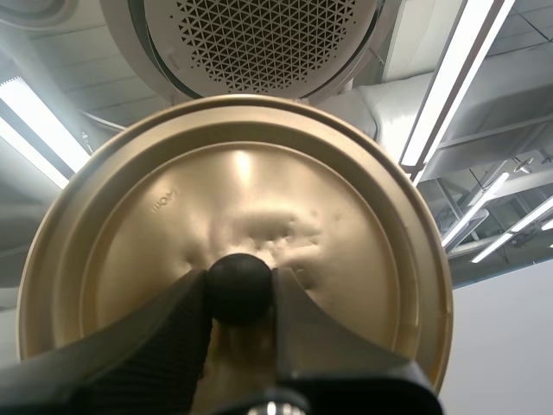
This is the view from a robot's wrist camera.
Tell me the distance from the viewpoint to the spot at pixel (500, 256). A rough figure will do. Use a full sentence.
The spot at pixel (500, 256) appears at a camera distance of 14 ft.
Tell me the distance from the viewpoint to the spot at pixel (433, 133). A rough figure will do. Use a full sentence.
The spot at pixel (433, 133) appears at a camera distance of 6 ft.
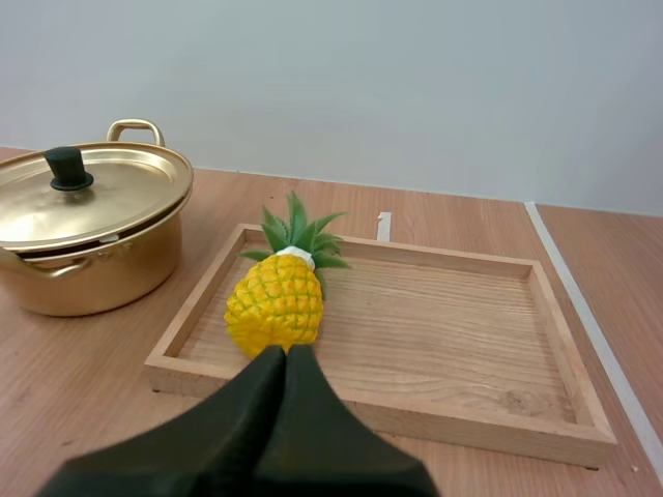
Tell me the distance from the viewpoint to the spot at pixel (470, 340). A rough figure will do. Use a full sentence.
The spot at pixel (470, 340) appears at a camera distance of 1 ft.
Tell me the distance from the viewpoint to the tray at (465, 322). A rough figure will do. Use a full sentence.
The tray at (465, 322) appears at a camera distance of 1 ft.
